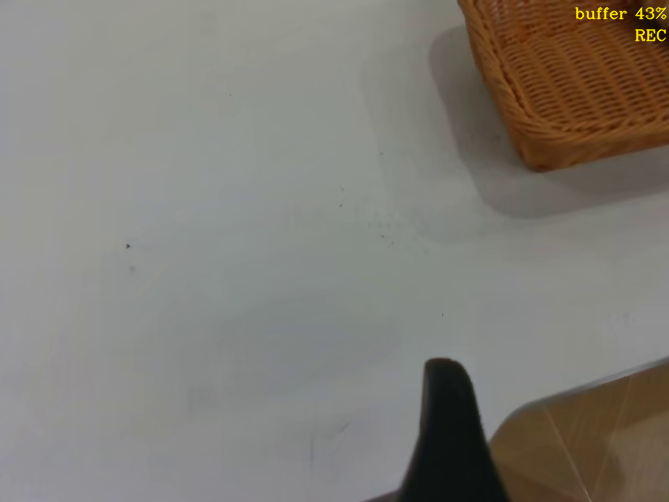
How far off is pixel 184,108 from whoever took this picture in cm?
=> 53.7 centimeters
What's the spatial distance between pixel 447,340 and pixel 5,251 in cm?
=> 33.3 centimeters
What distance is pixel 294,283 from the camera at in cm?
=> 46.4 centimeters
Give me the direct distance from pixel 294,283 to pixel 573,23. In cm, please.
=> 32.8 centimeters
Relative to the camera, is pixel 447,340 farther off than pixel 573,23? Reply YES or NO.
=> NO
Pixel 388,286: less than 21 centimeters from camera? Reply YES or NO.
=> NO
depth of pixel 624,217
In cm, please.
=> 47.9 centimeters
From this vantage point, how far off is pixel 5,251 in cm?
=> 48.4 centimeters
